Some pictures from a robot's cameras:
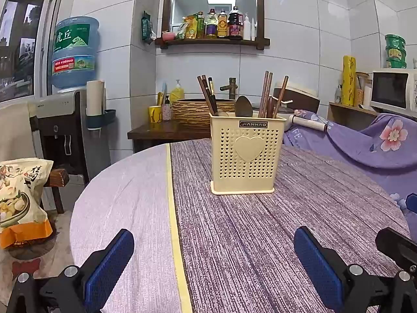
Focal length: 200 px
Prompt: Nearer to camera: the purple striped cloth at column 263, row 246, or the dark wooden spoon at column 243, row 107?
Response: purple striped cloth

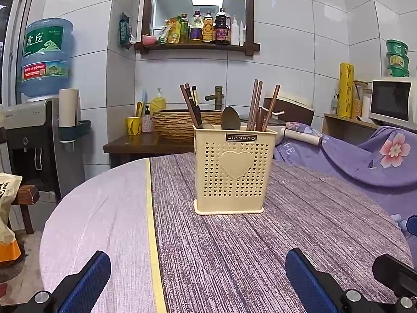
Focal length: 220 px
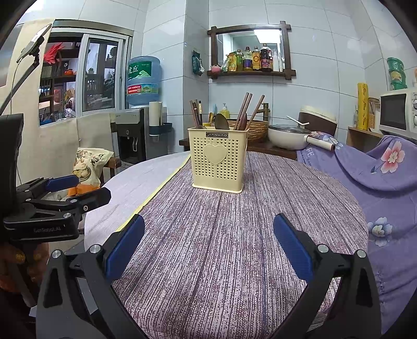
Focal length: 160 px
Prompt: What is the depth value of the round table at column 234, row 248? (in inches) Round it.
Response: 9

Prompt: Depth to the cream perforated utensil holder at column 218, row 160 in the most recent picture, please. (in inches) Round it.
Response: 15

